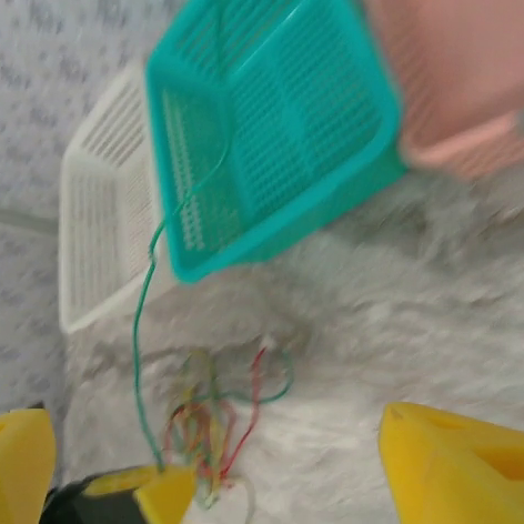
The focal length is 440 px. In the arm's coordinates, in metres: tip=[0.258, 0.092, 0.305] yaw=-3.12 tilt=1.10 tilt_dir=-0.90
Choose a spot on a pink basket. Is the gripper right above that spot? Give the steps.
Pink basket: pixel (477, 61)
Spot straight below the gripper: right of the image
Gap right in the image ≈ 0.009 m (measured parallel to the ground, though from here the point appears left of the landing spot)
Gap up in the image ≈ 0.271 m
Image right, in the arm's axes = (cos(yaw), sin(yaw)) = (cos(-3.12), sin(-3.12)) = (-1.000, -0.022)
Image up, in the arm's axes = (-sin(yaw), cos(yaw)) = (0.022, -1.000)
Move = gap right × image right + gap up × image up = 0.009 × (-1.000, -0.022) + 0.271 × (0.022, -1.000) = (-0.003, -0.271) m
New position = tip + move = (0.258, 0.092) + (-0.003, -0.271) = (0.255, -0.179) m
Length of the move = √((-0.003)² + (-0.271)²) = 0.271 m
Lined up (within 0.02 m)? 0.271 ≥ 0.02, so no
